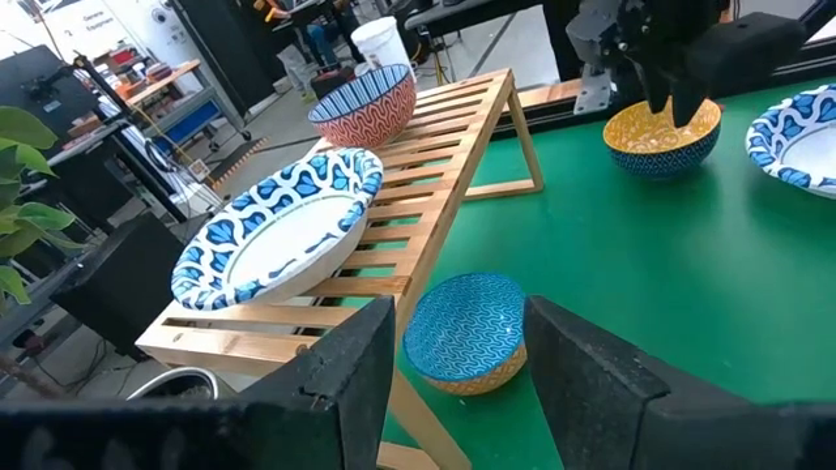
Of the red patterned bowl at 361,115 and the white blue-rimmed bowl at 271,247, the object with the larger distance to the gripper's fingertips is the red patterned bowl.
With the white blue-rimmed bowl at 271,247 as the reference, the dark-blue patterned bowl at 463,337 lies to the right in the picture.
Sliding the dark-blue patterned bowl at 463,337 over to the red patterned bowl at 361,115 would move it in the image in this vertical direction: up.
